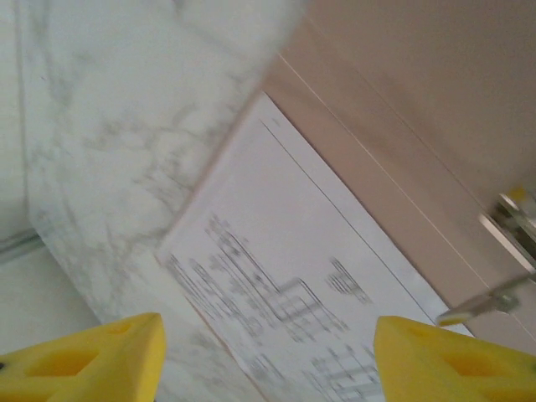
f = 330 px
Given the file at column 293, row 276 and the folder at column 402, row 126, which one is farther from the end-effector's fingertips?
The file
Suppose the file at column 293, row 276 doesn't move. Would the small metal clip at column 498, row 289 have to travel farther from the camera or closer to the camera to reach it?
Farther
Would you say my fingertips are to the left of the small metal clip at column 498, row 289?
Yes
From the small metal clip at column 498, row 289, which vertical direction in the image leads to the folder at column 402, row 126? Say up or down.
Up
